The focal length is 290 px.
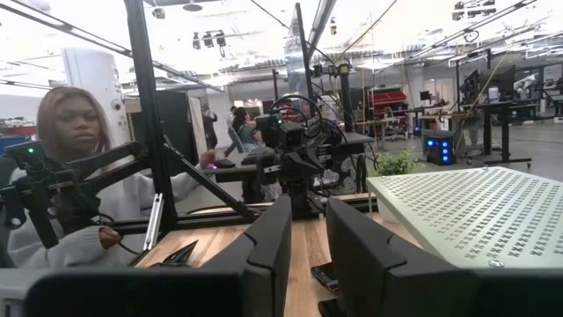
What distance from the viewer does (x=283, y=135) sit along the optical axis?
61.4 cm

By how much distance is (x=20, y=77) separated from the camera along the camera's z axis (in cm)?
359.5

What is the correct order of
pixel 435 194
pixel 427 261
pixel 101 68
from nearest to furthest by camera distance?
pixel 427 261
pixel 435 194
pixel 101 68

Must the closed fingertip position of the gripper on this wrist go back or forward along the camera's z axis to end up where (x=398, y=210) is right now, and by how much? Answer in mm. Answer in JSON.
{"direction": "forward", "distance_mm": 204}

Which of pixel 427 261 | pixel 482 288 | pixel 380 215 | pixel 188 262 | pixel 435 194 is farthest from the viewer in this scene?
pixel 380 215

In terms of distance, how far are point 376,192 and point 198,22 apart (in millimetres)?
4169

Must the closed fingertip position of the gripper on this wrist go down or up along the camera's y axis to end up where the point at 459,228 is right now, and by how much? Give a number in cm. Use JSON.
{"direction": "down", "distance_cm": 4.3}

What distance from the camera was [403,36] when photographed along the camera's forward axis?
4.380 m

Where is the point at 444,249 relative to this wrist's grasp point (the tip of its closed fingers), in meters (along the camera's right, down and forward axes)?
(0.118, 0.052, 0.114)

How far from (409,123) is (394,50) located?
1165 millimetres

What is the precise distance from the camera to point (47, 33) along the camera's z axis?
3334mm

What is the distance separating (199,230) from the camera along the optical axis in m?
0.715

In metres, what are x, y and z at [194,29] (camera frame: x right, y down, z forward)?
(-1.220, -1.829, 3.990)

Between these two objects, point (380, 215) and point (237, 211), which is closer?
point (380, 215)

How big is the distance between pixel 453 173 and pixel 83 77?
3.994 meters

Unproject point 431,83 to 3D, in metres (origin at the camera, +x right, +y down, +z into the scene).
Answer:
(2.408, -1.234, 4.569)

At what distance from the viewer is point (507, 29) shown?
4349 millimetres

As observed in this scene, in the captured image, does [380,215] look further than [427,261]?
Yes

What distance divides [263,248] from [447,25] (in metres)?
5.402

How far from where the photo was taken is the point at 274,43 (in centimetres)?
436.5

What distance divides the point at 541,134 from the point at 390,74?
2538 millimetres

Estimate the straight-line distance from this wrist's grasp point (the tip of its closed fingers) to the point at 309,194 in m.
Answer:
0.657

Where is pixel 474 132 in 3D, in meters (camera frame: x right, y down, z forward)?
(2.789, -0.397, 4.100)

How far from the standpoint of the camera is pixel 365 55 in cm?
441.0

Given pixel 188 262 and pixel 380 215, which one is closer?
pixel 188 262

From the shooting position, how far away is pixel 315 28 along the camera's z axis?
12.613 ft

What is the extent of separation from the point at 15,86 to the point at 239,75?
287.7 cm
